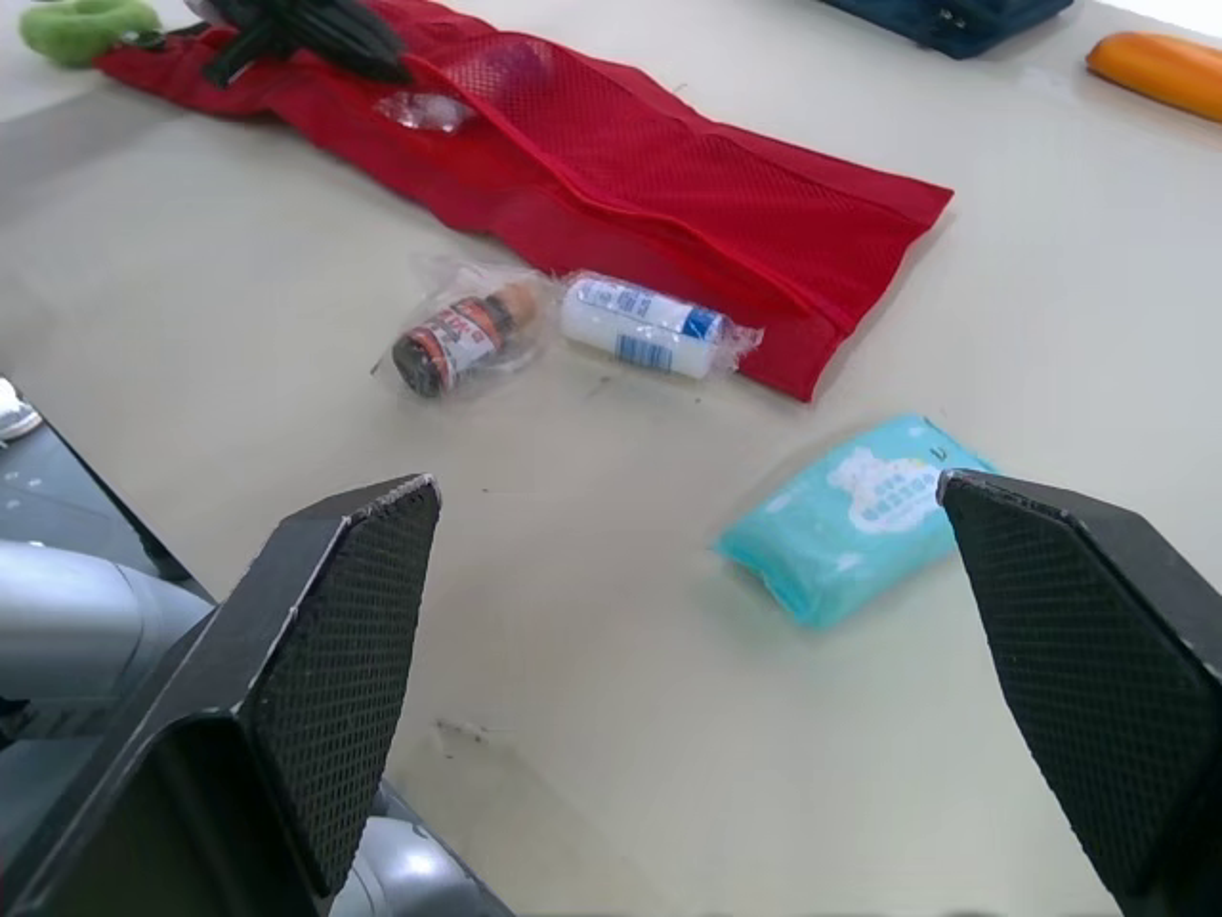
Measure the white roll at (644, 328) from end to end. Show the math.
True span ≈ 6.6 cm
Edge pixels: (564, 301), (714, 352)
Apparent span = √((714 - 564)² + (352 - 301)²) = 158 px
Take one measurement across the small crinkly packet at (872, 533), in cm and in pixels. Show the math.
True span ≈ 4.7 cm
Edge pixels: (819, 458), (903, 577)
Apparent span = √((903 - 819)² + (577 - 458)²) = 146 px
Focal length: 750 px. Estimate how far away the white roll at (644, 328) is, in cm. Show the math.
Depth = focal length · true span / apparent span = 750 · 6.6 / 158 = 31.3 cm
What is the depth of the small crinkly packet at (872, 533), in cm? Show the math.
Depth = focal length · true span / apparent span = 750 · 4.7 / 146 = 24.1 cm
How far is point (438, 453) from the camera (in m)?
0.273
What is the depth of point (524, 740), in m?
0.211
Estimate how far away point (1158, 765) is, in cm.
6.2
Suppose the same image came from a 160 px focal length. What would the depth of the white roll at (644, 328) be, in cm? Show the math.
Depth = focal length · true span / apparent span = 160 · 6.6 / 158 = 6.7 cm
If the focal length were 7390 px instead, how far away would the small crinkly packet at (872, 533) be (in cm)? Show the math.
Depth = focal length · true span / apparent span = 7390 · 4.7 / 146 = 237.9 cm
